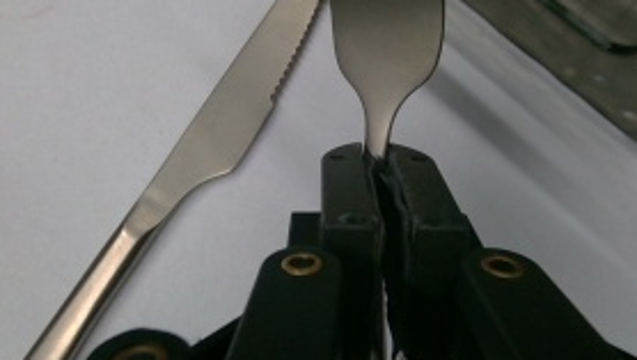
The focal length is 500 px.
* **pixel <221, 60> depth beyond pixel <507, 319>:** 10.5 cm
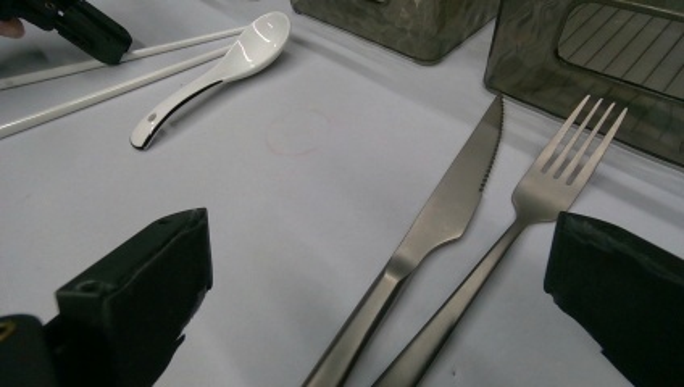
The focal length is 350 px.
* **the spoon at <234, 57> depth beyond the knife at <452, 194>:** 8.0 cm
